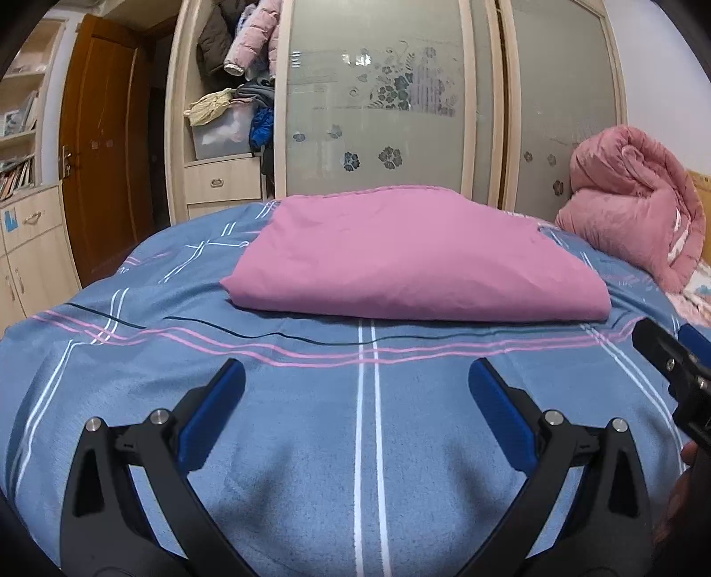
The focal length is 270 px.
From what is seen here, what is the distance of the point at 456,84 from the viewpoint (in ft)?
2.789

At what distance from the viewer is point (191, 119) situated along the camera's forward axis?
960 mm

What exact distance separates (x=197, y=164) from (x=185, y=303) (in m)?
1.167

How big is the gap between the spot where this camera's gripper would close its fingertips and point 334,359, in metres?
0.110

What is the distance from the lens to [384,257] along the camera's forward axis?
0.296m

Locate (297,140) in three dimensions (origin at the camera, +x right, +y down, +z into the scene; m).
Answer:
(-0.240, -0.573, 0.990)

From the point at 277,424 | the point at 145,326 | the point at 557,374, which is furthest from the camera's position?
the point at 145,326

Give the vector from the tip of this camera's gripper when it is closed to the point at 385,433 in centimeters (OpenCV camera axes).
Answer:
(2.0, 6.5, 2.7)

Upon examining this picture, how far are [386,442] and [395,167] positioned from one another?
41.36 inches

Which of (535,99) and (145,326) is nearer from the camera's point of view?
(145,326)

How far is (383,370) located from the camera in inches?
8.67

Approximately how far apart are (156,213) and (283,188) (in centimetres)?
175.3

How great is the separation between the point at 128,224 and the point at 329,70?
1769 mm

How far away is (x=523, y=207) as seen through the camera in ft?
3.453

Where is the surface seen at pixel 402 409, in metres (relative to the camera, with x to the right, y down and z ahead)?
(0.033, 0.091, 0.179)

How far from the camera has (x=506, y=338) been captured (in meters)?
0.265

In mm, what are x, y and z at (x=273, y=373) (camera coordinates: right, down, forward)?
(-68, 76, 207)

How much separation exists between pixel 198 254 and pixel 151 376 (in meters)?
0.328

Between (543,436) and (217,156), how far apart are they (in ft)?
4.634

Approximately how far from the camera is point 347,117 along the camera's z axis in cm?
94.5

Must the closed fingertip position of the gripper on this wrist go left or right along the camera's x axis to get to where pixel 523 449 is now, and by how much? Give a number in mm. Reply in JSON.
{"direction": "right", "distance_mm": 51}

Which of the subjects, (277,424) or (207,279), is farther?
(207,279)

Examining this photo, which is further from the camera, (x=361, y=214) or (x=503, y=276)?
(x=361, y=214)

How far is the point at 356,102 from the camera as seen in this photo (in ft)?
3.006

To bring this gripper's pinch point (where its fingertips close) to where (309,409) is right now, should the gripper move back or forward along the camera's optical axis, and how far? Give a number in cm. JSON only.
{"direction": "forward", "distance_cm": 4.6}

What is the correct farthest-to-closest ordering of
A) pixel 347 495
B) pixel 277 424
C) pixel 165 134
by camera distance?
pixel 165 134 > pixel 277 424 > pixel 347 495

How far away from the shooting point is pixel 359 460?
138mm
